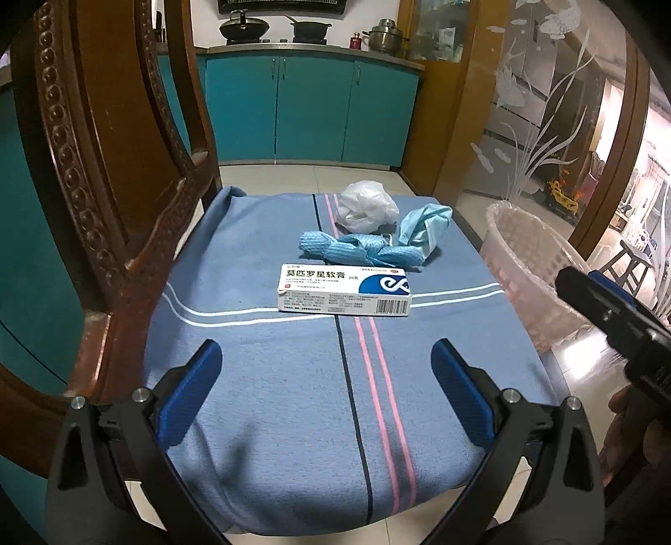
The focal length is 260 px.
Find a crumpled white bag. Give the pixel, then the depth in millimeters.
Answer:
[366,206], 314 millimeters

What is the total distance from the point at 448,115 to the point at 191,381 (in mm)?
1438

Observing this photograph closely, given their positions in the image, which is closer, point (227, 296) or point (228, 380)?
point (228, 380)

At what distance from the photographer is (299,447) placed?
157mm

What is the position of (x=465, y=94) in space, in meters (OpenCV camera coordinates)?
(0.661, -0.823, 0.865)

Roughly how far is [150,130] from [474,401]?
28.2cm

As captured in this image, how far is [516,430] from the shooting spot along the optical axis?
0.046m

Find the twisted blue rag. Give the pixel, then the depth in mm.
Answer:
[361,252], 279 mm

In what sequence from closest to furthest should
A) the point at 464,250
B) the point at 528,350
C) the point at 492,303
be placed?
the point at 528,350
the point at 492,303
the point at 464,250

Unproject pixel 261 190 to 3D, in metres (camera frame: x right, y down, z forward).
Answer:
(-0.329, -0.410, 1.259)

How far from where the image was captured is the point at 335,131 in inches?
54.90

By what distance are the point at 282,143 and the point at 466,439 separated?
1591 mm

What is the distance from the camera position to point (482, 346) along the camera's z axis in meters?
0.228

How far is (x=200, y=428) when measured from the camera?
15.3cm

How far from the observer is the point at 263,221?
350mm

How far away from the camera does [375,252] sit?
290mm

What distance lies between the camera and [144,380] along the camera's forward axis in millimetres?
131

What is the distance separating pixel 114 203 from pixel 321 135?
149.7cm

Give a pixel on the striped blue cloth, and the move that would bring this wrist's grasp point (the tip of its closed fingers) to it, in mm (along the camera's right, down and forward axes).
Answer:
[294, 377], offset (-25, 54, 69)

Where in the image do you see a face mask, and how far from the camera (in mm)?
(426, 229), 289 mm

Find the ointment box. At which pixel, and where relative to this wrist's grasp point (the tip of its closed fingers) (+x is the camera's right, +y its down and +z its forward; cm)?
(345,294), offset (2.0, -1.2, 11.3)

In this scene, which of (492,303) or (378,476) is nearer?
(378,476)
